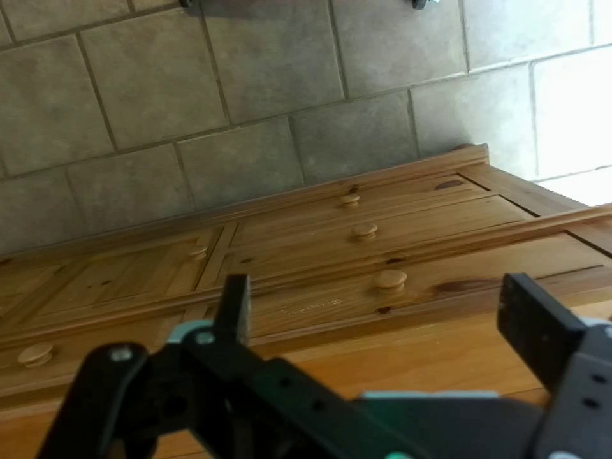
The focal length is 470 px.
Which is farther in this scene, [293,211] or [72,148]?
[72,148]

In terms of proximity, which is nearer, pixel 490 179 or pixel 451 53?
pixel 490 179

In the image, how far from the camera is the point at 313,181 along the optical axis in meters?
1.212

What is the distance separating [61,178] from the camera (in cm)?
121.5

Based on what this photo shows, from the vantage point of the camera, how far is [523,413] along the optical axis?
0.093 metres

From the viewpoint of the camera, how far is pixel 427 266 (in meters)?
0.626

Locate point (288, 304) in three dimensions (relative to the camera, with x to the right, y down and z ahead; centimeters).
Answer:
(-2.4, 10.0, 62.2)

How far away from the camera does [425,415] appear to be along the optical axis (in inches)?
3.60

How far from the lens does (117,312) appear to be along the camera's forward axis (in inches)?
28.56

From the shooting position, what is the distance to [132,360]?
0.104 metres

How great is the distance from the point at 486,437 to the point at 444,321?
35.8cm

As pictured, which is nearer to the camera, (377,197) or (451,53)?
(377,197)

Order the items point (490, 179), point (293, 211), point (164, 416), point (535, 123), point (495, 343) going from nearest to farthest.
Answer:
point (164, 416) → point (495, 343) → point (490, 179) → point (293, 211) → point (535, 123)

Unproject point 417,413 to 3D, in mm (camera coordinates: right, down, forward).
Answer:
(22, 36, 92)

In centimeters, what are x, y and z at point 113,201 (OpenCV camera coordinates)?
(-51.5, -7.4, 123.1)

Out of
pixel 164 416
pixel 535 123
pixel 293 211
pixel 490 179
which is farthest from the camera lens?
pixel 535 123

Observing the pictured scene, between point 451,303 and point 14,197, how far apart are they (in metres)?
1.212

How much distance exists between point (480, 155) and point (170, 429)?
44.38 inches

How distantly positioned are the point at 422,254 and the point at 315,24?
69.1 cm

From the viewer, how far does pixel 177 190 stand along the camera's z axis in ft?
4.010

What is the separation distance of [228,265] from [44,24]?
0.793m

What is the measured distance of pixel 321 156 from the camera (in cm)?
119.4

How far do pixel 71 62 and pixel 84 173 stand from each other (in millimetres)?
274
